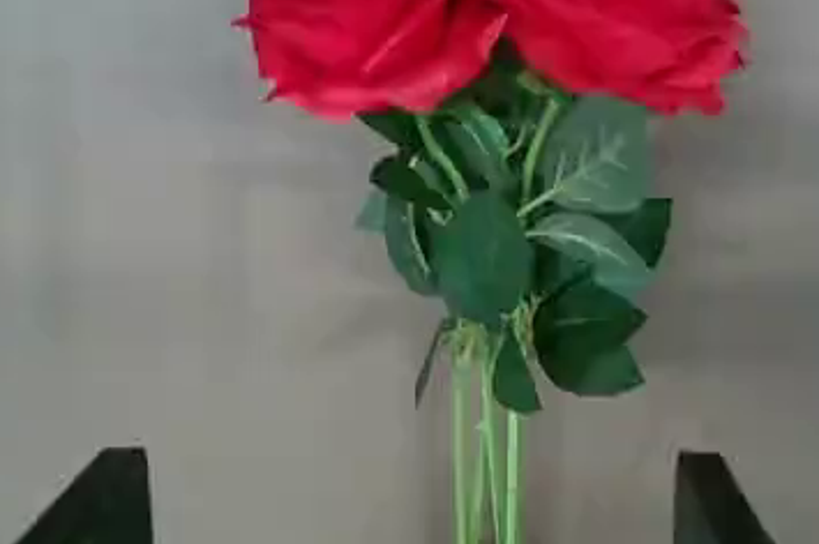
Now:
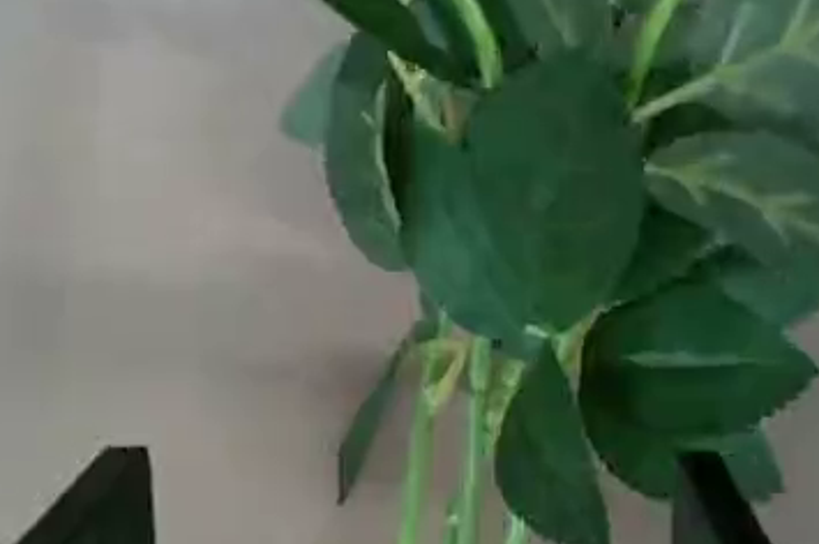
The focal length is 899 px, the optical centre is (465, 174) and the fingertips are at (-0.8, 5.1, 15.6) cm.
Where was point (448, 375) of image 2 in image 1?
[467, 347]
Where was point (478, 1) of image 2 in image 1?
[449, 159]
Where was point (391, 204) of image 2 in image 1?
[423, 261]
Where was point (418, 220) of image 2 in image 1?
[438, 268]
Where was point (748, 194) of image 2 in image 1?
[583, 238]
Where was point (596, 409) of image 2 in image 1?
[543, 351]
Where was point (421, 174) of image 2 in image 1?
[435, 246]
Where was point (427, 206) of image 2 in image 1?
[441, 262]
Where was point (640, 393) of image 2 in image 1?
[560, 339]
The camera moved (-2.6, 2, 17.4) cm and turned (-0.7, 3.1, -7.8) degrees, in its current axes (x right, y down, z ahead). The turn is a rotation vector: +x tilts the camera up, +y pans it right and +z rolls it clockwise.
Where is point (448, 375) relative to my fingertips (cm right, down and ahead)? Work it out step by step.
Match in image 1: (467, 347)
Lens distortion: small
Without the rotation = (467, 347) rotated by (0.7, -3.1, 7.8) degrees = (396, 331)
Disparity in x = 396 - 448 = -52 px
Pixels from centre = 396 - 465 = -69 px
Depth = (focal length * move right - pixels from centre * move ahead) / disparity = (899 * (-2.6) - (-69) * 17.4) / (-52) = (-2337.4 - (-1200.6)) / (-52) = -1136.8 / (-52) = 21.9 cm
Right of the camera = (x - centre x) * depth / focal length = (448 - 465) * 21.9 / 899 = -0.4 cm
Down from the camera = (y - centre y) * depth / focal length = (375 - 174) * 21.9 / 899 = 4.9 cm
Offset = (right, down, depth) - fingertips = (-0.4, 4.9, 21.9) - (-0.8, 5.1, 15.6) = (0.4, -0.2, 6.3) cm
Would the fingertips close on that exact spot? no
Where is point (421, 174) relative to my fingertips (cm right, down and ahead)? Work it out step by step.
Match in image 1: (435, 246)
Lens distortion: small
Without the rotation = (435, 246) rotated by (0.7, -3.1, 7.8) degrees = (378, 227)
Disparity in y = 227 - 174 = 53 px
Pixels from centre = 227 - 174 = 53 px
Depth = (focal length * move down - pixels from centre * move ahead) / disparity = (899 * 2 - 53 * 17.4) / 53 = (1798 - 922.2) / 53 = 875.8 / 53 = 16.5 cm
Right of the camera = (x - centre x) * depth / focal length = (421 - 465) * 16.5 / 899 = -0.8 cm
Down from the camera = (y - centre y) * depth / focal length = (174 - 174) * 16.5 / 899 = 0.0 cm
Offset = (right, down, depth) - fingertips = (-0.8, 0.0, 16.5) - (-0.8, 5.1, 15.6) = (0.0, -5.1, 0.9) cm
Would the fingertips close on that exact spot? no
